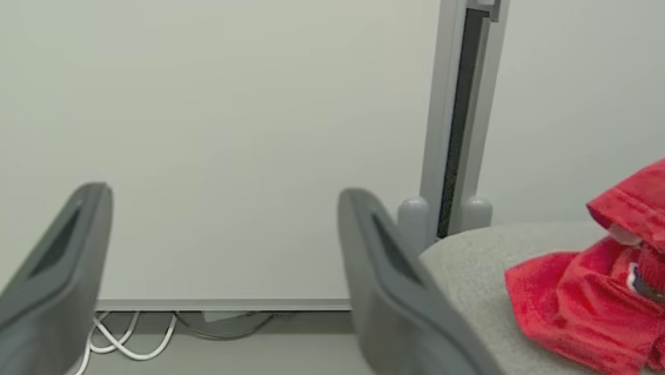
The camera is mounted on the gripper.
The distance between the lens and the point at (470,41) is 71.7 cm.
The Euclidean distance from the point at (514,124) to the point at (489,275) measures 36.0 cm.
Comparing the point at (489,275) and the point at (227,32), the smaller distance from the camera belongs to the point at (489,275).
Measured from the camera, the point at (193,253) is 78.5 cm away.
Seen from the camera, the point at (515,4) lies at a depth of 69.1 cm.
